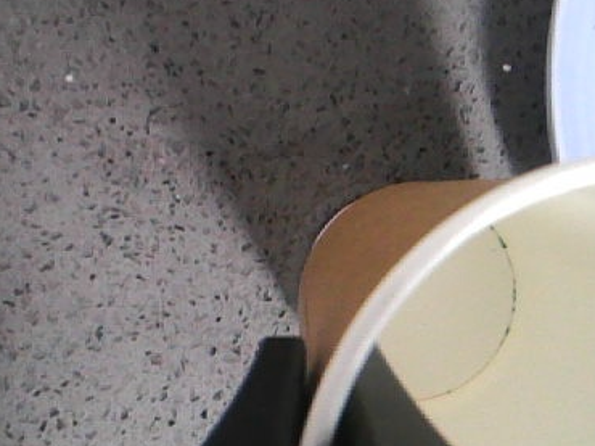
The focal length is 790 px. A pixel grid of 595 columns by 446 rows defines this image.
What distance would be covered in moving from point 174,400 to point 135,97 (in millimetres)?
82

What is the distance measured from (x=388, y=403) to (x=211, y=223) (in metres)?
0.13

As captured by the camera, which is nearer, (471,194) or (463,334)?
(471,194)

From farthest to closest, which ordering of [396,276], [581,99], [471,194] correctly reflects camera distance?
[581,99] → [471,194] → [396,276]

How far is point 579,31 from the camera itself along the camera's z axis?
0.20 m

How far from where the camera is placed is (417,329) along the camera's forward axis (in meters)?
0.21

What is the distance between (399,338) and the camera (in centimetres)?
21.2

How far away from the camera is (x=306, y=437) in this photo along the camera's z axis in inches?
3.63

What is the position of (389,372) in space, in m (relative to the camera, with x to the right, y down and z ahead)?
(0.012, 0.019, 0.103)

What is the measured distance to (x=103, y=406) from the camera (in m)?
0.22

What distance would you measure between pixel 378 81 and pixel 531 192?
13.8 cm

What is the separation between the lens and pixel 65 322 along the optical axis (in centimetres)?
21.4

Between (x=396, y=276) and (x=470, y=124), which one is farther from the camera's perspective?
(x=470, y=124)

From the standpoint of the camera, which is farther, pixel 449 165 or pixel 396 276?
pixel 449 165

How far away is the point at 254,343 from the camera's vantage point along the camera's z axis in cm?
22.0

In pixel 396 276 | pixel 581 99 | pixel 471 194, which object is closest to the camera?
pixel 396 276

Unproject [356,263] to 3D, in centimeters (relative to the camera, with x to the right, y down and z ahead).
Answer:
(0.9, 0.6, 12.6)

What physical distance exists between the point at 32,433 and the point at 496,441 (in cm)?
12.0

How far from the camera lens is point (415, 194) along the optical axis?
174 mm

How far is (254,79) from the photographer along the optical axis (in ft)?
0.71

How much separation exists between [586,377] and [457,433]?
3.5 centimetres

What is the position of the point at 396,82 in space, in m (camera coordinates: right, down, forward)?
(0.028, -0.039, 0.220)

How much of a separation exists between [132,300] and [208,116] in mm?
53
